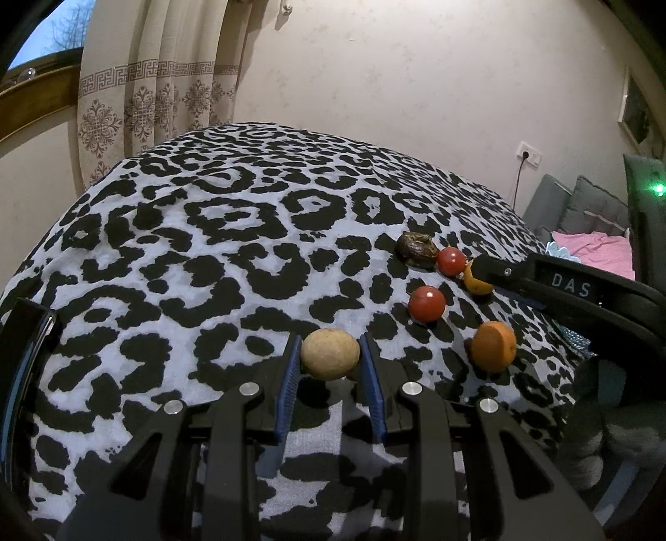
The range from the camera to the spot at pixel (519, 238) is 369 mm.
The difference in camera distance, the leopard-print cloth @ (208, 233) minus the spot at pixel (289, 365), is 106 mm.
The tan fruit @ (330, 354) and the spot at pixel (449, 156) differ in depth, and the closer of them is the tan fruit @ (330, 354).
